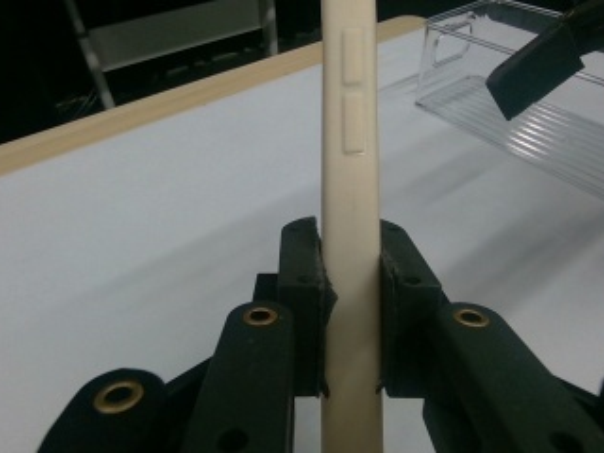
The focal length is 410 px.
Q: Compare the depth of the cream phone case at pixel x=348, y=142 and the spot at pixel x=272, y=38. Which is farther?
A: As for the cream phone case at pixel x=348, y=142 and the spot at pixel x=272, y=38, the farther away is the spot at pixel x=272, y=38.
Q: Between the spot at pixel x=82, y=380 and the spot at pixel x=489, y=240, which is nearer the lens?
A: Of the spot at pixel x=489, y=240 and the spot at pixel x=82, y=380, the camera is closer to the spot at pixel x=82, y=380.
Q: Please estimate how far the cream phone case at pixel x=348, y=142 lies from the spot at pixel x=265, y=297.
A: The cream phone case at pixel x=348, y=142 and the spot at pixel x=265, y=297 are 0.038 m apart.
